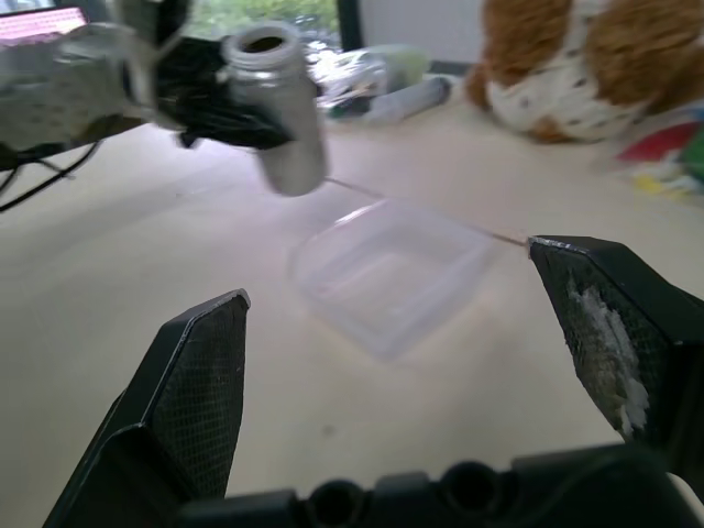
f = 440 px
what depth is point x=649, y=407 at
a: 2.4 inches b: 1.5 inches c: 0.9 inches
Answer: a
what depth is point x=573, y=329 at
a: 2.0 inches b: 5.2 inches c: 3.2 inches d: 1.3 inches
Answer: c
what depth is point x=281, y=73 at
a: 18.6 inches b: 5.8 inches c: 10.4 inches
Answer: c
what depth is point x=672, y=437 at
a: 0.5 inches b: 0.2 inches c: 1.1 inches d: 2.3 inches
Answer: d
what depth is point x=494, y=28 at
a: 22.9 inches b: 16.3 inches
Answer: b
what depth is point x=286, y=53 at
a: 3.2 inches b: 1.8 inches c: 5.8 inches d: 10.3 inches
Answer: d
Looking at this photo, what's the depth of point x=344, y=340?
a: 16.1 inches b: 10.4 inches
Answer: b
